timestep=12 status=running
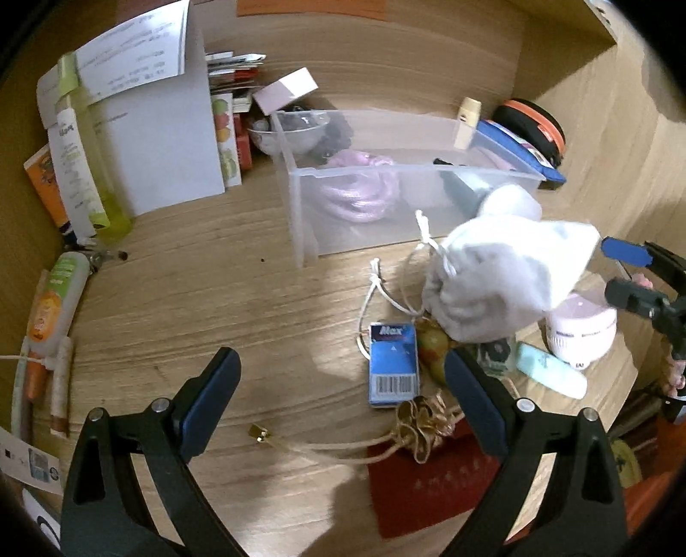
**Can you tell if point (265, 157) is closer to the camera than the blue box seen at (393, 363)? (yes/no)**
no

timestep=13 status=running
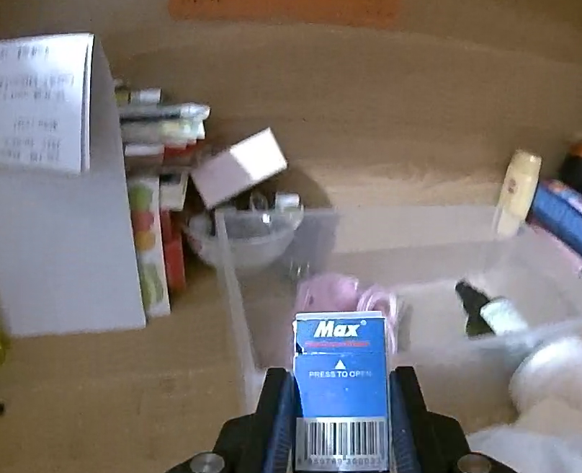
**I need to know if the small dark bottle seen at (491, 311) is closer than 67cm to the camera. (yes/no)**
yes

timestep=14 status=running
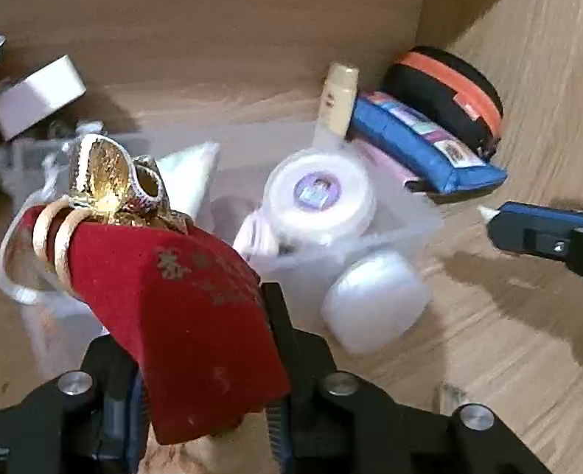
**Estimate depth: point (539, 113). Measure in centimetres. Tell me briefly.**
Estimated at 43.6cm.

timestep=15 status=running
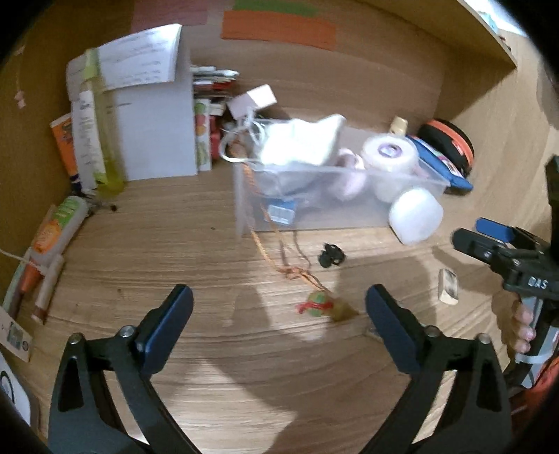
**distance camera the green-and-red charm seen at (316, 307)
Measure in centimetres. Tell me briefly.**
14.3cm or so.

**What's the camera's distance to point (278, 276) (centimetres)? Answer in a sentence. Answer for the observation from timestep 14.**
It's 23.8cm away.

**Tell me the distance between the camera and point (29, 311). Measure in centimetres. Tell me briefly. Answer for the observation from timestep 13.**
Estimated at 29.4cm.

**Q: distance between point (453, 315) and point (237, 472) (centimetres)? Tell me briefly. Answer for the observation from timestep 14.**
Roughly 20.6cm in a straight line.

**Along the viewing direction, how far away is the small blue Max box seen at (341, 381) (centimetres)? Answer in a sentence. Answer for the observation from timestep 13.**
It's about 11.6cm away.

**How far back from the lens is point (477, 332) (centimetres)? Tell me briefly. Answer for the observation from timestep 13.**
Estimated at 29.8cm.

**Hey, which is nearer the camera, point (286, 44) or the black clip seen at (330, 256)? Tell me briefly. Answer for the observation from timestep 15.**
The black clip seen at (330, 256).

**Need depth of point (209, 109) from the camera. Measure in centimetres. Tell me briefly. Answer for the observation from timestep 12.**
Maybe 19.2cm.

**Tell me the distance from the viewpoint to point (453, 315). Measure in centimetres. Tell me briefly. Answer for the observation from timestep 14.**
About 33.6cm from the camera.

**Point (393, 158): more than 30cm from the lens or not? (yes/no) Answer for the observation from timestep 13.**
yes

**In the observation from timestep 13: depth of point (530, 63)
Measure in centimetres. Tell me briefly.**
Roughly 42.9cm from the viewpoint.

